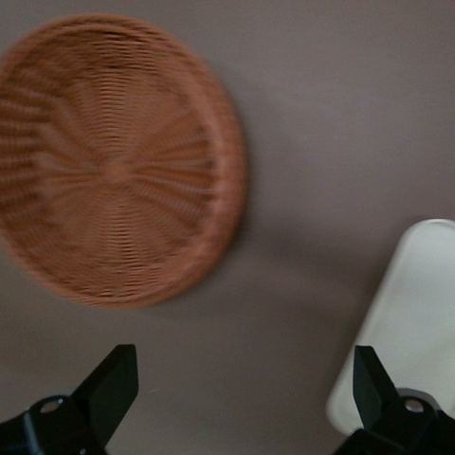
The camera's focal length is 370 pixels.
how much sideways and how much vertical for the gripper to target the basket at (112, 163)
A rough figure will do. 171 millimetres left and 87 millimetres up, roughly.
How far ahead along the tool axis is the basket at (112, 163) from the TCP? A rough figure will do. Approximately 269 millimetres.
